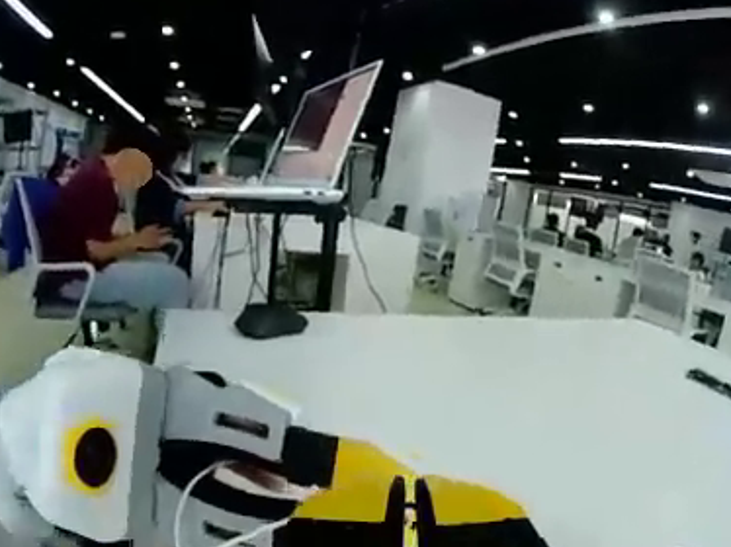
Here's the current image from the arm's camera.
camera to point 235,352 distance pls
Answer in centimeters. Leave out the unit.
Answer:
45.8
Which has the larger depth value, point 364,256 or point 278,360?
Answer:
point 364,256
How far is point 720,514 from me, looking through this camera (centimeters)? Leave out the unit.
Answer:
20.4
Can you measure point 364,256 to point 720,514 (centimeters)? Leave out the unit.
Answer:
202.4
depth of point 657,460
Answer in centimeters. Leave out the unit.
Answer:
29.9
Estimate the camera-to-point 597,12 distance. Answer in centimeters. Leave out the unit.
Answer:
240.7
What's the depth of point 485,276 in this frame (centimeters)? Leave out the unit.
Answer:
353.7
